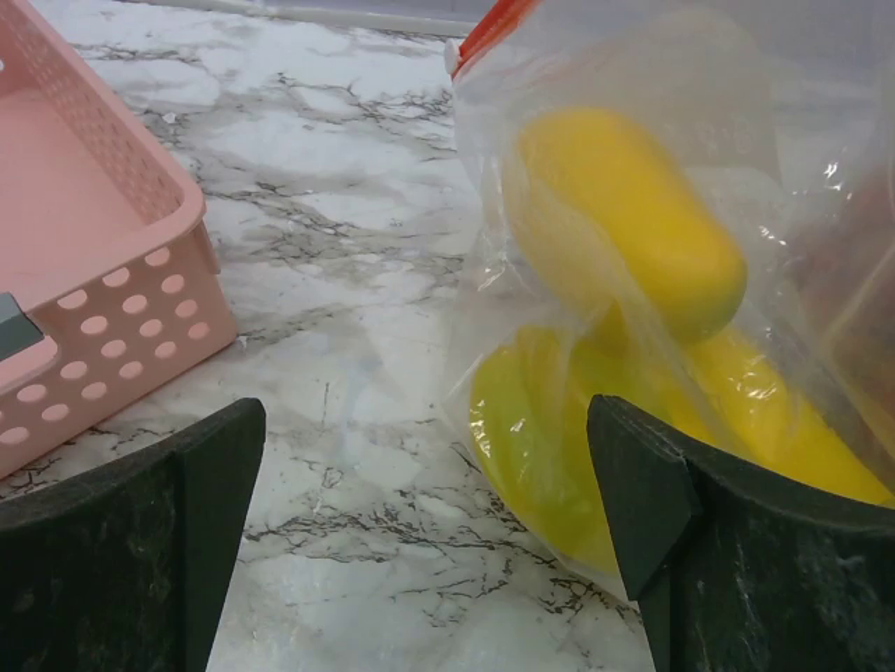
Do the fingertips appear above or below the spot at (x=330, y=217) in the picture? In the picture, the fingertips are below the spot at (x=330, y=217).
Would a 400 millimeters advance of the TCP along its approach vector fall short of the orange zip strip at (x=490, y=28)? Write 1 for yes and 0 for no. 0
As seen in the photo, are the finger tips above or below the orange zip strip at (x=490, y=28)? In the photo, the finger tips are below the orange zip strip at (x=490, y=28).
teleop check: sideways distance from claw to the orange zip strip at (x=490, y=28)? 1.0 inches right, more or less.
